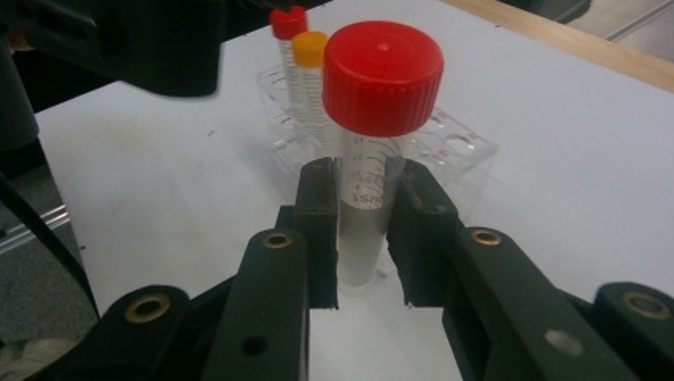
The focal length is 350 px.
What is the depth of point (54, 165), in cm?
30.5
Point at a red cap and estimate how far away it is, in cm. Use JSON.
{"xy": [385, 62], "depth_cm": 5.0}
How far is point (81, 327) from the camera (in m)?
0.900
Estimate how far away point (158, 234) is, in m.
0.255
